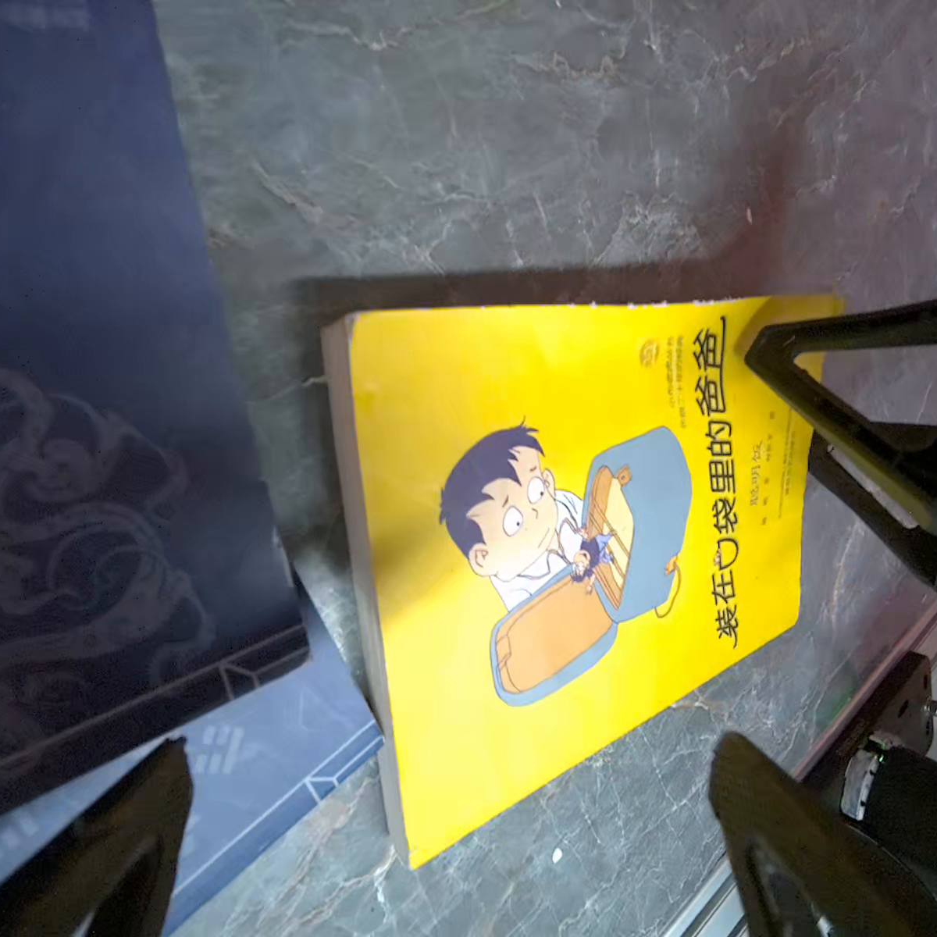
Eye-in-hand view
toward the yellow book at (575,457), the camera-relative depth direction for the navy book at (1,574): farther
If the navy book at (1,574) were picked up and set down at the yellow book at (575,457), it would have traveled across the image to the right.
